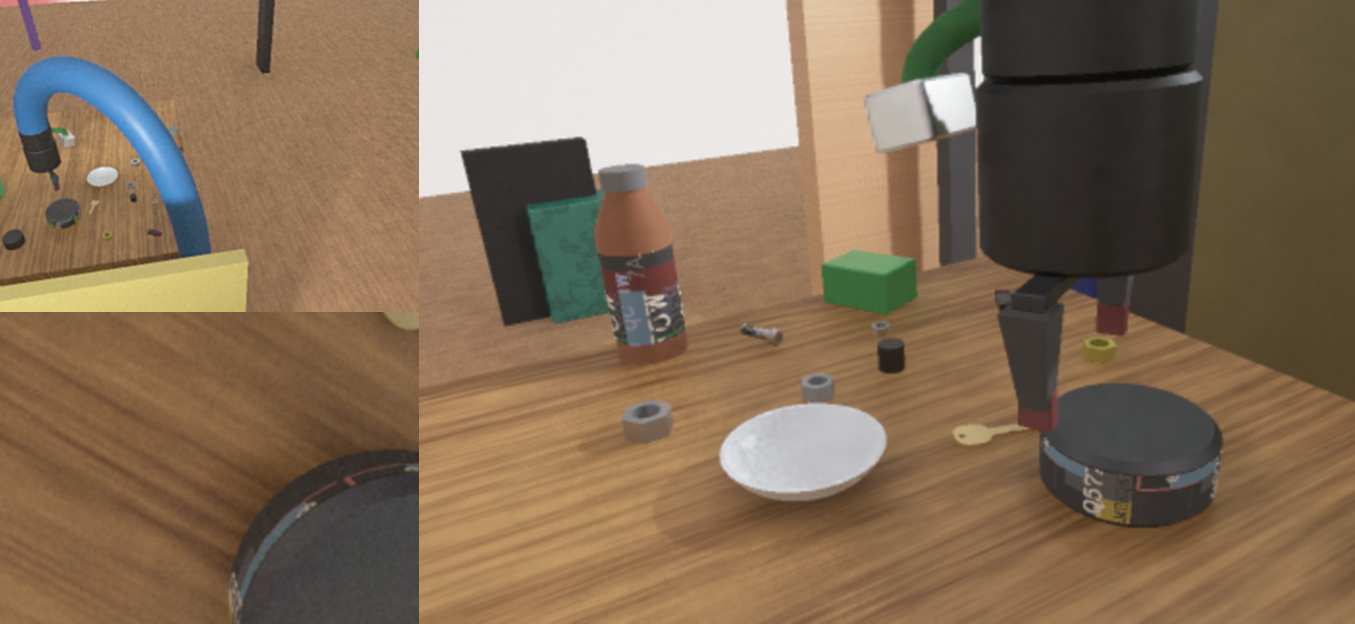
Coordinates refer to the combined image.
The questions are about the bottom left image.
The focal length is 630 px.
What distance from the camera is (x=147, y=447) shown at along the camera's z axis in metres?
0.175

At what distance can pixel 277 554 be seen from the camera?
149 millimetres

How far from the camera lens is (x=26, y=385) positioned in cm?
16.9

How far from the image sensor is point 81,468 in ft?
0.574

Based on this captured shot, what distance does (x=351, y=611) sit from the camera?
151 millimetres

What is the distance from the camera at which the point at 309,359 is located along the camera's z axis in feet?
0.566

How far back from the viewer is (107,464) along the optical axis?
0.575 ft

